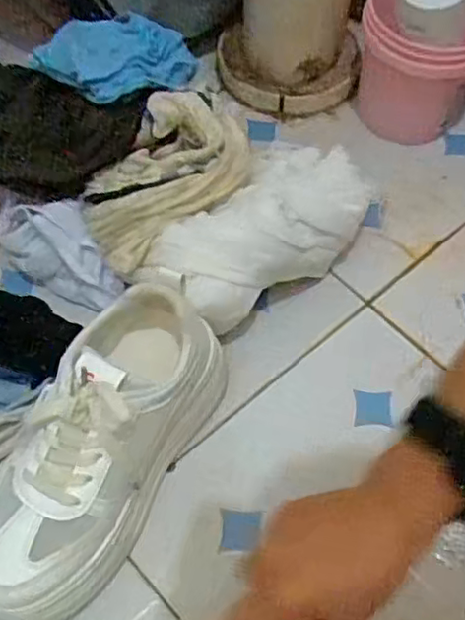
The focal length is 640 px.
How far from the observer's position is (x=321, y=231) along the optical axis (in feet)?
1.748

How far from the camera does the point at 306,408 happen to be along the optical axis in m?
0.528

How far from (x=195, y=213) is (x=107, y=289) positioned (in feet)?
0.342

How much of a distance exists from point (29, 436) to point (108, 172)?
24.0 cm

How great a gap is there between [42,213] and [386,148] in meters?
0.357

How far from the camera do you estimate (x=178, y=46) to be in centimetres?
57.2

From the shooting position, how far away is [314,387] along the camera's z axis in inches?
21.18

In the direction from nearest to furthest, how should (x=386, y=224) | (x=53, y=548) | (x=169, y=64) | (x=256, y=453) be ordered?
(x=53, y=548)
(x=256, y=453)
(x=169, y=64)
(x=386, y=224)

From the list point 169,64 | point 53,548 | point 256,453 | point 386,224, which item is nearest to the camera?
point 53,548

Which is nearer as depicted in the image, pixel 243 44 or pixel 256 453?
pixel 256 453

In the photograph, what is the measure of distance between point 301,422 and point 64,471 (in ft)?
0.659

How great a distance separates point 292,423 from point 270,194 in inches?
7.32

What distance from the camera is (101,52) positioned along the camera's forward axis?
521mm

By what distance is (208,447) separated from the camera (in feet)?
1.656

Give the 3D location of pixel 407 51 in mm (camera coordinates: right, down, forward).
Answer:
(162, -237, 609)

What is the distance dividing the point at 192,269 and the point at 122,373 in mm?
126

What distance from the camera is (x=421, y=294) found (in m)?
0.584

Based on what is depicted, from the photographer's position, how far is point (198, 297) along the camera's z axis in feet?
1.622

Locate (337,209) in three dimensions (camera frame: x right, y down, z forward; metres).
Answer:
(0.087, -0.083, 0.538)

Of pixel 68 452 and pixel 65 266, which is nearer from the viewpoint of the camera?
pixel 68 452

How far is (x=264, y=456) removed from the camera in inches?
19.92

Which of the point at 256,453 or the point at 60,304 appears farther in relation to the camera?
the point at 60,304

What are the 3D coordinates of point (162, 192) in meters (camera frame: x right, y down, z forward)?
(-0.056, -0.092, 0.527)
